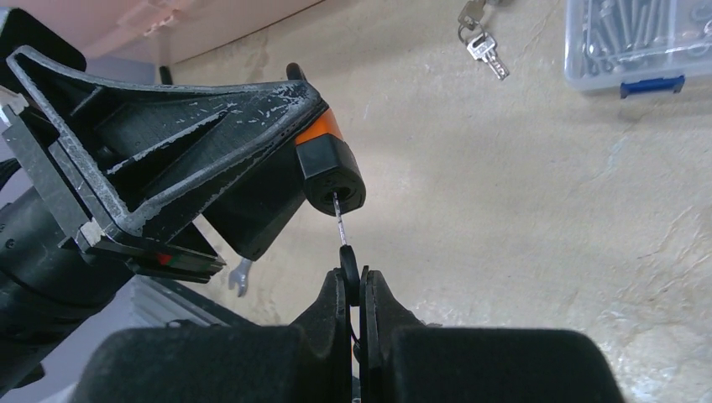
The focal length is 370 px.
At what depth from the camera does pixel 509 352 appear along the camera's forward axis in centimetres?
3.2

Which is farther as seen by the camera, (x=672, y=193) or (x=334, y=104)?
(x=334, y=104)

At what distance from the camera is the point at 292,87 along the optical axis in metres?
0.142

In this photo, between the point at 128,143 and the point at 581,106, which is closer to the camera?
the point at 128,143

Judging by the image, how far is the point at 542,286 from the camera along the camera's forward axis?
0.845 feet

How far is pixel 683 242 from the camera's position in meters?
0.211

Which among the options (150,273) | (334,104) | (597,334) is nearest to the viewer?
(150,273)

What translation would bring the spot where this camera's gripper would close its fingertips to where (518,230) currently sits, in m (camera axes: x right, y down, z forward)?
(0.116, -0.009, 0.119)

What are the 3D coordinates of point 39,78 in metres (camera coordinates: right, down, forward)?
(-0.128, -0.051, 0.142)

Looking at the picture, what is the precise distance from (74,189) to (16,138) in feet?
0.133

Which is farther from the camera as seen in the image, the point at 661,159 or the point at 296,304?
the point at 296,304

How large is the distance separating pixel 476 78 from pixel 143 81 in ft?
1.921

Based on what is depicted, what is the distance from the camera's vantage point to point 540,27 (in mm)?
255

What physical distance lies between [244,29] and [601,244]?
0.428 metres

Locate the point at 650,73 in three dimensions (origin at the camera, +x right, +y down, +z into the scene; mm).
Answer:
(150, -69, 187)

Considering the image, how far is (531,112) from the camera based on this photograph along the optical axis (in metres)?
0.260

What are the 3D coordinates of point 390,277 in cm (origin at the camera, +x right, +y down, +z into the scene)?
(2.6, 6.5, 33.6)

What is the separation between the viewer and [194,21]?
1.282 feet

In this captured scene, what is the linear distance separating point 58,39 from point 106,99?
85 mm

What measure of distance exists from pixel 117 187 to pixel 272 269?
1.072 feet

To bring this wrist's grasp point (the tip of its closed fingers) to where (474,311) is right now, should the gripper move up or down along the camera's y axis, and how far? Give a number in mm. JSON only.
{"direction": "down", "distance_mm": 58}

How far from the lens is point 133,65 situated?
1.998ft

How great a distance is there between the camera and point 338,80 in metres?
0.369

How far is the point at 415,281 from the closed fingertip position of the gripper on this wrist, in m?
0.183

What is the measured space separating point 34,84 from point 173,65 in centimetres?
50.1

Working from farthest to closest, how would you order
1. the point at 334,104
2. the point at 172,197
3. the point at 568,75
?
the point at 334,104 > the point at 568,75 > the point at 172,197

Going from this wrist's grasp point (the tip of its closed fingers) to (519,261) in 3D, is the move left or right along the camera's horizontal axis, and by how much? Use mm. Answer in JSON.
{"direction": "right", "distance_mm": 117}
